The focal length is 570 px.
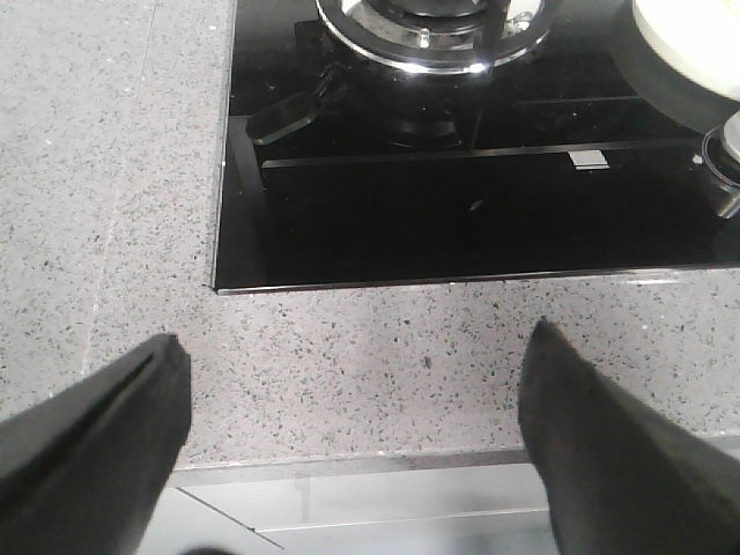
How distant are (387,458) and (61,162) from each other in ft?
0.845

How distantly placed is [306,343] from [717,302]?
21.2 centimetres

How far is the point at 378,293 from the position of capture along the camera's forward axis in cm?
29.8

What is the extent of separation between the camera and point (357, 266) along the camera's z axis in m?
0.305

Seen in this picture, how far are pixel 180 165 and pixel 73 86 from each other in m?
0.106

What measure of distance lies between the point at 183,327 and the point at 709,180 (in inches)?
12.10

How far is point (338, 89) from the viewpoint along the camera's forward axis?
0.373 m

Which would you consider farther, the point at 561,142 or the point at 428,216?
the point at 561,142

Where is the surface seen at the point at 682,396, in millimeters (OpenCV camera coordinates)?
(148, 68, 271)

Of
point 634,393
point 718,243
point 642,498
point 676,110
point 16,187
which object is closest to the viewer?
point 642,498

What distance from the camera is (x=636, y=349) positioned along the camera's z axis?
282 millimetres

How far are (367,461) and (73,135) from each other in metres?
0.265

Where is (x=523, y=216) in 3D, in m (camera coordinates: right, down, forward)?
(0.086, -0.020, 0.321)

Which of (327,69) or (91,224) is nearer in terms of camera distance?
(91,224)

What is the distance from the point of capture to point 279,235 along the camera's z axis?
0.315 metres

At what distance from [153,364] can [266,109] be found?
294 millimetres

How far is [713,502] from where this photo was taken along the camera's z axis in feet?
0.210

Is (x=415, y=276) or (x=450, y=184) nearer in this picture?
(x=415, y=276)

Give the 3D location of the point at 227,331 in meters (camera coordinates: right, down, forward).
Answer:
(-0.073, 0.040, 0.287)

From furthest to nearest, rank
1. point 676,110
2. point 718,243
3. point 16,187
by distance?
point 676,110
point 16,187
point 718,243

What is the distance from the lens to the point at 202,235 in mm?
316

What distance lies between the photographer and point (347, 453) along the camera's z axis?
0.257m

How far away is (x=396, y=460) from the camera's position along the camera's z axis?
0.258 meters
